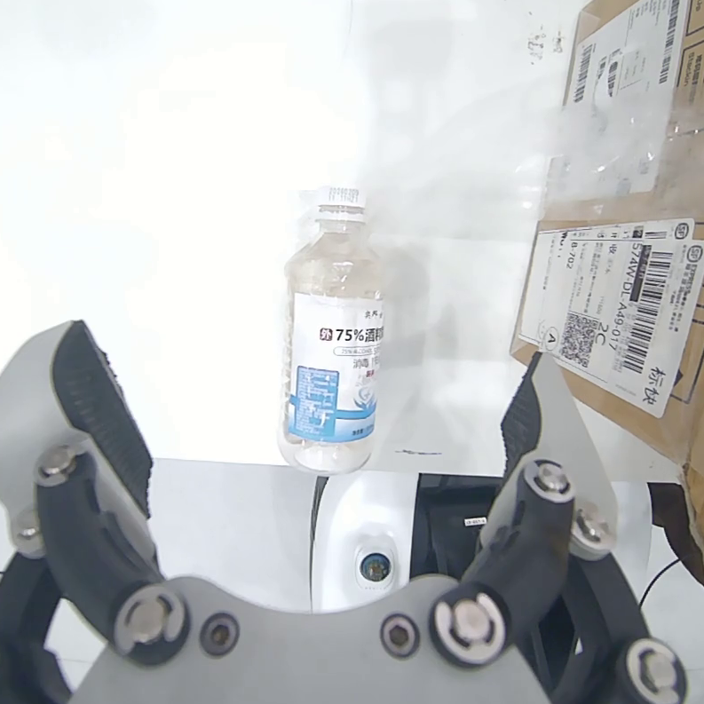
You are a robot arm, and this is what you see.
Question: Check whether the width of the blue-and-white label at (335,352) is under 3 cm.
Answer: No.

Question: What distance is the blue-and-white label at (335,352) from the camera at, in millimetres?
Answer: Roughly 252 mm from the viewpoint.

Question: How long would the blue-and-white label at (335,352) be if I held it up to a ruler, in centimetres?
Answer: It's 8.8 cm long.

